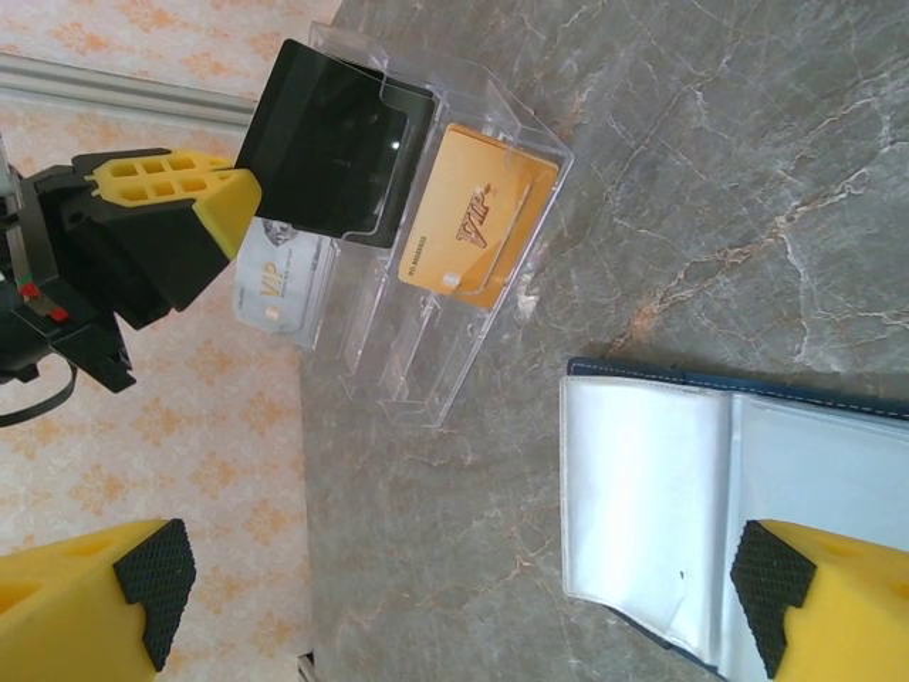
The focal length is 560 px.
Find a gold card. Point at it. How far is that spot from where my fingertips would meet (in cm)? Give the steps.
Where the fingertips would meet: at (462, 545), depth ≈ 9.3 cm
Gold card: at (487, 188), depth ≈ 26.2 cm
Forward = object depth - fingertip depth = 26.2 - 9.3 = 16.9 cm
Right of the fingertips ≈ 1.3 cm
Down from the fingertips ≈ -10.5 cm
Total distance = √(forward² + right² + down²) = √(16.9² + 1.3² + (-10.5)²) = 19.9 cm
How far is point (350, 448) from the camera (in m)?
0.53
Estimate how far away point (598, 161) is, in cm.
23.7
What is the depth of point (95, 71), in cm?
64.6
